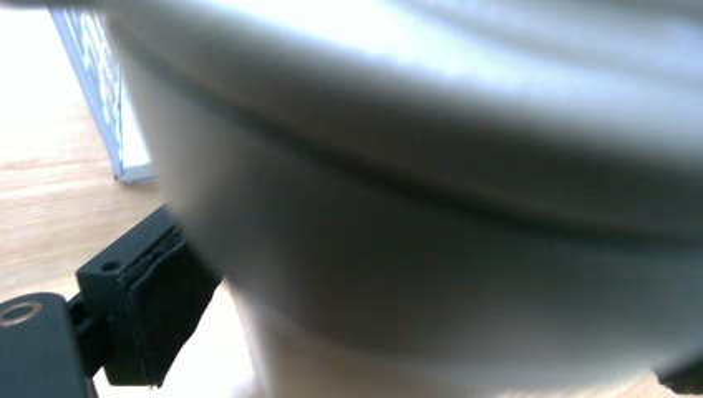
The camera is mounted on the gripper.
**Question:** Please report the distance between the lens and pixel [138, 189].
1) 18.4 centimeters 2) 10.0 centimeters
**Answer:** 1

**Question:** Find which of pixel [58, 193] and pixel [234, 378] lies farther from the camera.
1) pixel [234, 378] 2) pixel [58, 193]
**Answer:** 2

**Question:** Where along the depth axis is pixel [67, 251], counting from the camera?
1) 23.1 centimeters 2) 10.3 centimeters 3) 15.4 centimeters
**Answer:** 3

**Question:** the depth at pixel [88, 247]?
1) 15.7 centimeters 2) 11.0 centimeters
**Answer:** 1

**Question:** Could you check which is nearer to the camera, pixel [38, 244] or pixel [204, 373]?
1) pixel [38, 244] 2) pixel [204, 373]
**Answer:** 2

